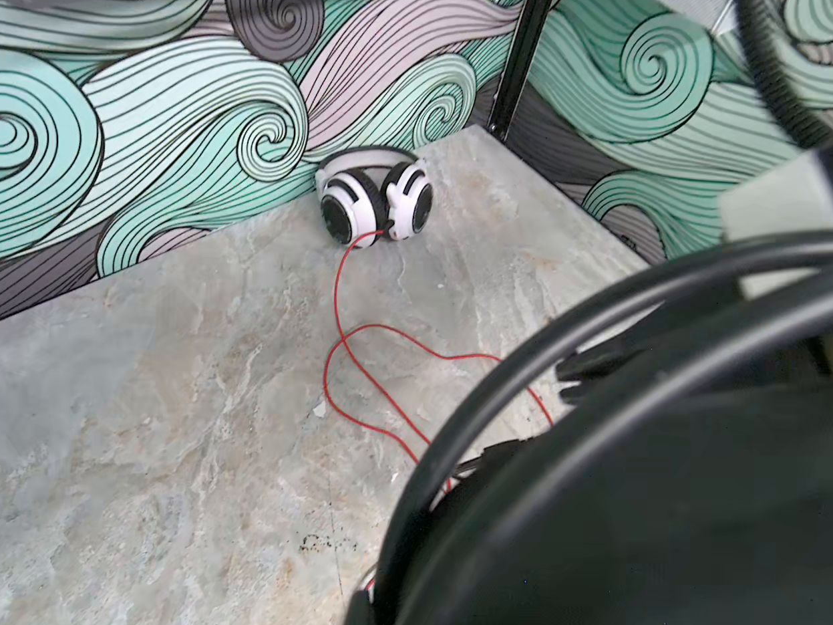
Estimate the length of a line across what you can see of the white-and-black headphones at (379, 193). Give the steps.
True size ≈ 15.6 cm
Opposite edges: (319, 199), (432, 189)
Apparent size = √((432 - 319)² + (199 - 189)²) = 113 px
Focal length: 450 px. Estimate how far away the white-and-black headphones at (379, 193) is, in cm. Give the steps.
Distance = focal length · true size / apparent size = 450 · 15.6 / 113 = 62.1 cm
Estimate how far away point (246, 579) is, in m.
0.431
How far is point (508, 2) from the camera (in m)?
0.728
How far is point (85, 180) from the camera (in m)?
0.527
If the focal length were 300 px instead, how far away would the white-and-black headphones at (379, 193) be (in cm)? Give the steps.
Distance = focal length · true size / apparent size = 300 · 15.6 / 113 = 41.4 cm
